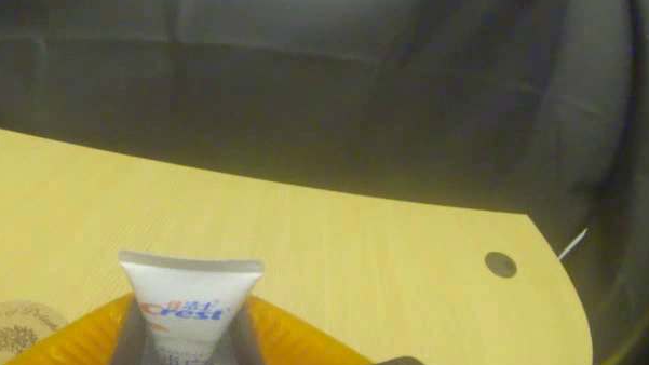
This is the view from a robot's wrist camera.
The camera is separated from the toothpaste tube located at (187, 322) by 0.113 meters.
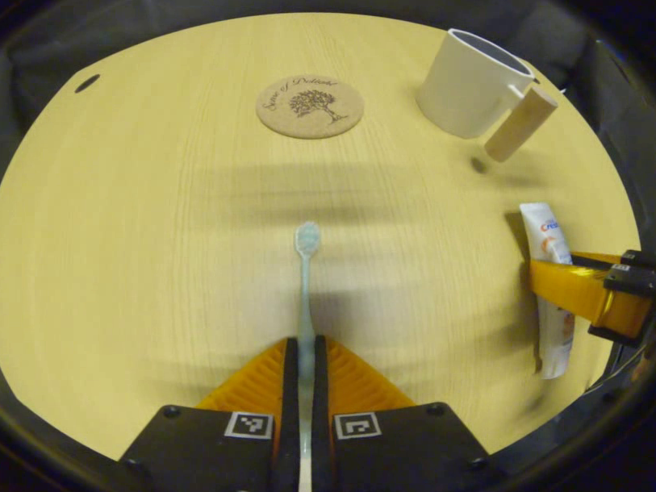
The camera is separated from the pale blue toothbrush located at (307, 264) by 0.159 meters.
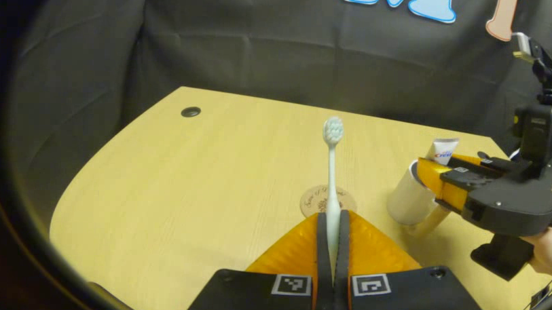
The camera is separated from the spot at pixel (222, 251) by 0.282 meters.
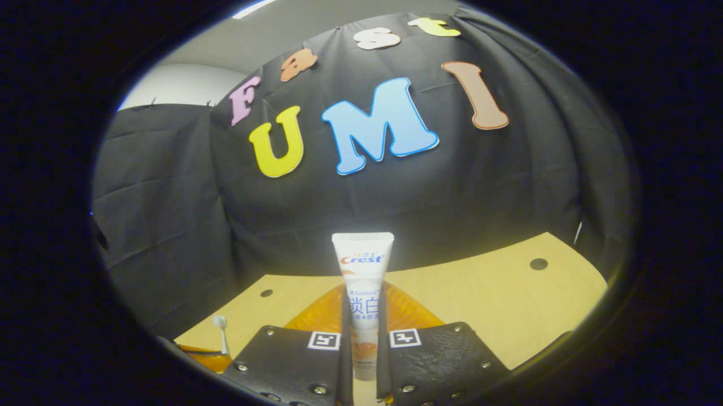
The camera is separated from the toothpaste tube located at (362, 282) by 0.128 meters.
